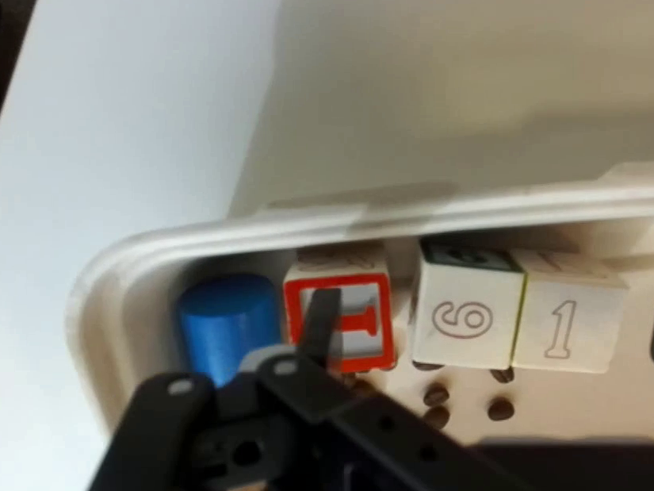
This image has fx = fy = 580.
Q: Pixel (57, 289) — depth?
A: Judging by eye, pixel (57, 289) is 20.9 cm from the camera.
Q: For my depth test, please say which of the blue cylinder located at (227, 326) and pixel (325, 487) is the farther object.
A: Between the blue cylinder located at (227, 326) and pixel (325, 487), the greater distance from the camera belongs to the blue cylinder located at (227, 326).
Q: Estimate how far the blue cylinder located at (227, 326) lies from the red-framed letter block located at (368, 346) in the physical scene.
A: Between the red-framed letter block located at (368, 346) and the blue cylinder located at (227, 326), the distance is 4.1 cm.
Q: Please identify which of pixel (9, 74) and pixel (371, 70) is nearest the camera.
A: From the camera's viewpoint, the closer of pixel (9, 74) and pixel (371, 70) is pixel (371, 70).
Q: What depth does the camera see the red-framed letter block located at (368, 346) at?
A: In camera coordinates, the red-framed letter block located at (368, 346) has a depth of 16.6 cm.
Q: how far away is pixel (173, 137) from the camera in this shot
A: In camera coordinates, pixel (173, 137) has a depth of 18.8 cm.
